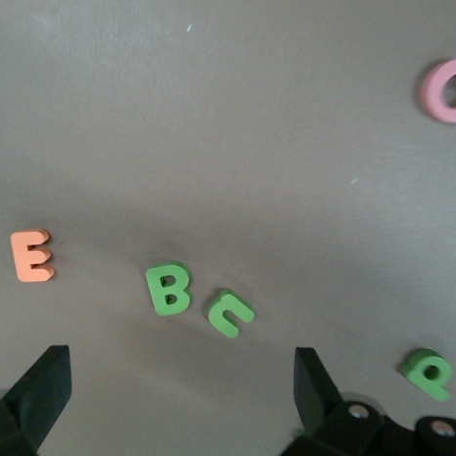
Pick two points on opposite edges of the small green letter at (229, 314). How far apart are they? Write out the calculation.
True size ≈ 2.5 cm
Endpoints: (217, 330), (241, 300)
Apparent size = √((241 − 217)² + (330 − 300)²) = 38 px
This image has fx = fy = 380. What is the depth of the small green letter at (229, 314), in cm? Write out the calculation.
Depth = focal length × true size / apparent size = 380 × 2.5 / 38 = 25.0 cm
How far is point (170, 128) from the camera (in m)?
0.218
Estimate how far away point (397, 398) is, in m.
0.256
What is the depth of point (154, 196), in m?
0.227
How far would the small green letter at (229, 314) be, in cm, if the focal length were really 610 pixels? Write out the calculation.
Depth = focal length × true size / apparent size = 610 × 2.5 / 38 = 40.1 cm
